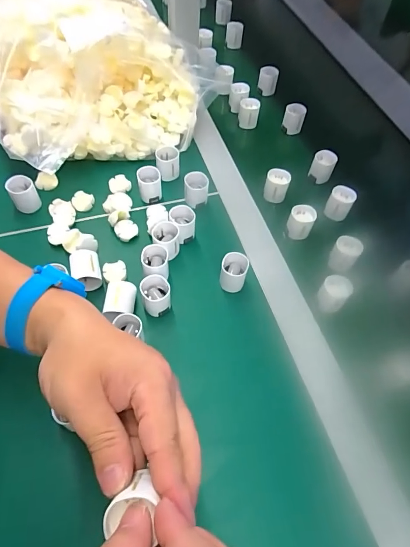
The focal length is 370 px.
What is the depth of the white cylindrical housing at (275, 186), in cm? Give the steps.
Endpoints: (280, 168), (271, 203)
True span ≈ 4.7 cm
Span in pixels = sqrt((280 - 271)^2 + (203 - 168)^2) = 36 px
Distance from the camera = focal length * true span / span in pixels = 370 * 4.7 / 36 = 48.3 cm
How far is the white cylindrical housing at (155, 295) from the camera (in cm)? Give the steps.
Endpoints: (155, 274), (155, 317)
True span ≈ 4.5 cm
Span in pixels = 317 - 274 = 43 px
Distance from the camera = focal length * true span / span in pixels = 370 * 4.5 / 43 = 38.7 cm
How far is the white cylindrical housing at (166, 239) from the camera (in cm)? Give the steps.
Endpoints: (168, 220), (169, 260)
True span ≈ 4.6 cm
Span in pixels = sqrt((169 - 168)^2 + (260 - 220)^2) = 40 px
Distance from the camera = focal length * true span / span in pixels = 370 * 4.6 / 40 = 42.5 cm
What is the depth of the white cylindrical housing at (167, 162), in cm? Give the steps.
Endpoints: (167, 146), (167, 182)
True span ≈ 4.8 cm
Span in pixels = 182 - 146 = 36 px
Distance from the camera = focal length * true span / span in pixels = 370 * 4.8 / 36 = 49.3 cm
